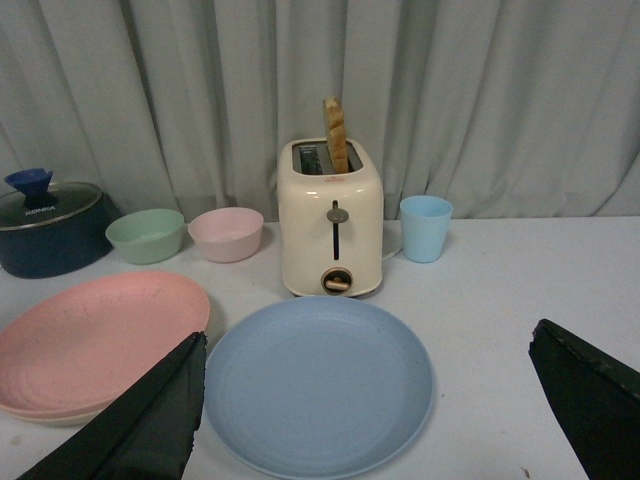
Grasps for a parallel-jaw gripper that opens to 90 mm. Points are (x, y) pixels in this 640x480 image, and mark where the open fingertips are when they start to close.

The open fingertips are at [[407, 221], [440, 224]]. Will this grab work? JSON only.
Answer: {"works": false, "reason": "too_narrow"}

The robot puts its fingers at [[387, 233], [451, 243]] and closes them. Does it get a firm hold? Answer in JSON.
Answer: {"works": false, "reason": "slips"}

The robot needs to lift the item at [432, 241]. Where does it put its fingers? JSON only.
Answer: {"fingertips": [[393, 219], [455, 226]]}

